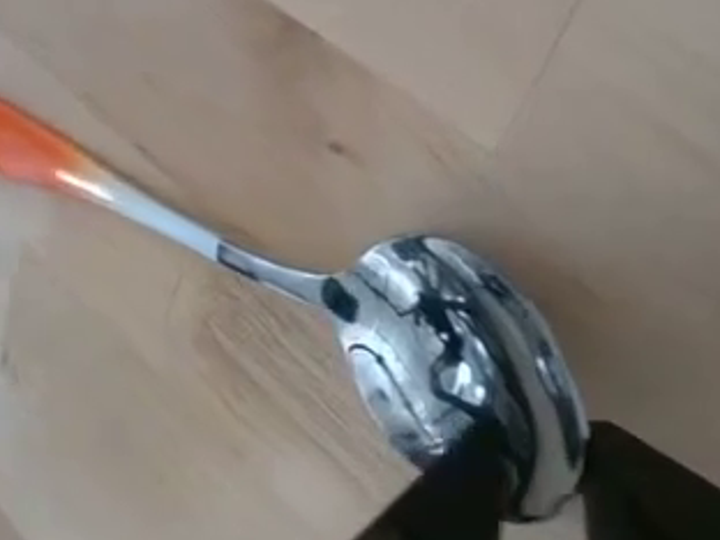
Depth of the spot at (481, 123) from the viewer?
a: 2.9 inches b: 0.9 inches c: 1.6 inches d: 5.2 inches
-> d
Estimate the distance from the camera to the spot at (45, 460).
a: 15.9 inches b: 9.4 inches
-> b
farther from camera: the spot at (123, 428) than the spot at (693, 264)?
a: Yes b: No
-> a
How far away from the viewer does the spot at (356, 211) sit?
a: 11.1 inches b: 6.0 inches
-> b
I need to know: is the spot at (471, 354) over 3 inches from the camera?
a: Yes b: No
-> a
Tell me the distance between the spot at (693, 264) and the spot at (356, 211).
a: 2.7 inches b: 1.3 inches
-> a
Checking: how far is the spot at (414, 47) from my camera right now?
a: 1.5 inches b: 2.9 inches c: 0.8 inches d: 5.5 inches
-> d
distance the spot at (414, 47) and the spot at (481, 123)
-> 0.8 inches
